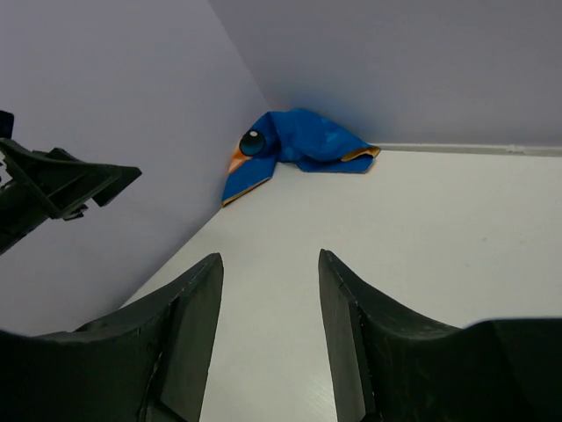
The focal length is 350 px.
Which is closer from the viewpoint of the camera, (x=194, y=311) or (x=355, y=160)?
(x=194, y=311)

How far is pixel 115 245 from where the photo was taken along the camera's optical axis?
2.705 feet

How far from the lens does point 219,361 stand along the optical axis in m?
0.55

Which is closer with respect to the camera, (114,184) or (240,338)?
(114,184)

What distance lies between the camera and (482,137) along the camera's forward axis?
2.108 feet

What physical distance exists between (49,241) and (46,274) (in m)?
0.07

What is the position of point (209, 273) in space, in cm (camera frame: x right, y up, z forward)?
(-2.5, -2.1, 12.0)

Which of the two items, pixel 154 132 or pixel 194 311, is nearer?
pixel 194 311

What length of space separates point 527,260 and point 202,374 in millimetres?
464

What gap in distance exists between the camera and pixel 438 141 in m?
0.72

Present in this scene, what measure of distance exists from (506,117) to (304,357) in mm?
517

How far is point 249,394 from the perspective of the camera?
1.572 ft

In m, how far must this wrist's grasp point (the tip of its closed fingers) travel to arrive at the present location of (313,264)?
0.47

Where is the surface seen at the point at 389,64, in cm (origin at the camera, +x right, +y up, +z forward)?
(20.7, 28.8, 66.8)

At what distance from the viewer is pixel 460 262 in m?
0.47

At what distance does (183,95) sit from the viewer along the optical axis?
86.5cm

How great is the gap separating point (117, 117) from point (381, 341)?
85.7 cm

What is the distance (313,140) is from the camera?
0.84 meters

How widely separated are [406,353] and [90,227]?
2.846 feet

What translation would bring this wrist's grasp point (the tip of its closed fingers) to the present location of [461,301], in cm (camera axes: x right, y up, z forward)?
(23.0, -9.2, 28.3)

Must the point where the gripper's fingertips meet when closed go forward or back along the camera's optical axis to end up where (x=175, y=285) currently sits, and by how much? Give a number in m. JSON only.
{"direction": "back", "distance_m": 0.045}

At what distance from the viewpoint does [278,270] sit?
644 millimetres

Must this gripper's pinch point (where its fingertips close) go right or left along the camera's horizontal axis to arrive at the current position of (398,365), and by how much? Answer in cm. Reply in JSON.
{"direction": "right", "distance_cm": 2.2}

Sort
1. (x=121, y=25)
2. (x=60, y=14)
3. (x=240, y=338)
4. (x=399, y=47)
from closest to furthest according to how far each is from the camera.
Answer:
(x=240, y=338) < (x=399, y=47) < (x=60, y=14) < (x=121, y=25)

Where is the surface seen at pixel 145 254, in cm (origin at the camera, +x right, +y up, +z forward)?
(-34.6, -10.3, 87.1)

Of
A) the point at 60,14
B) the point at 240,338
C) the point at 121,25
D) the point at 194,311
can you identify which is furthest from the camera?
the point at 121,25

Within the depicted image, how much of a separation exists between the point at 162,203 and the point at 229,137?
0.841 feet
